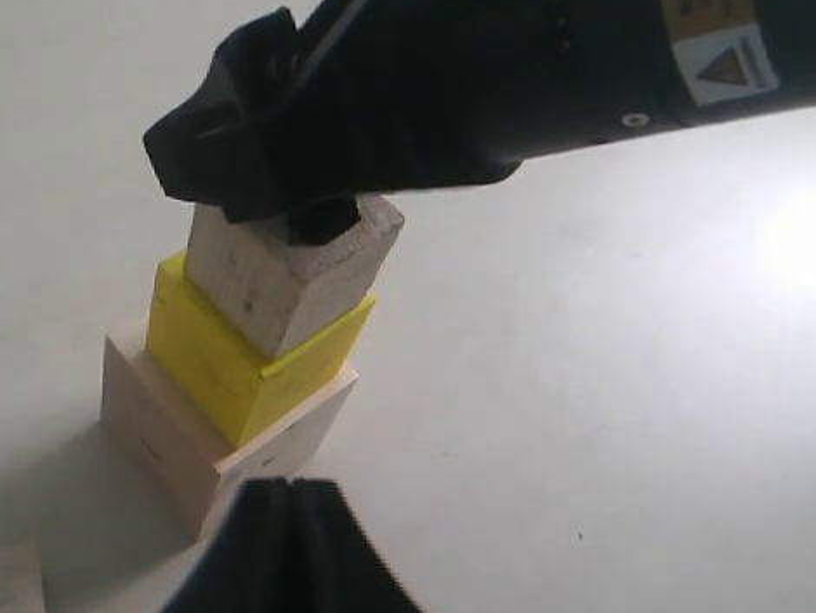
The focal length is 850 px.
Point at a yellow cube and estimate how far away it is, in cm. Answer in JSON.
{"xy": [243, 393], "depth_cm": 31.3}
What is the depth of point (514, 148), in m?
0.19
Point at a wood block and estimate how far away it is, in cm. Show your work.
Location: (278, 292)
Opposite edges: (197, 284), (376, 275)
Span in pixels = sqrt((376 - 197)^2 + (284 - 275)^2) = 179 px
True span ≈ 6.3 cm
Distance from the camera = focal length * true span / span in pixels = 850 * 6.3 / 179 = 29.9 cm
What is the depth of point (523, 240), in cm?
55.3
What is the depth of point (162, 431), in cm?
36.6
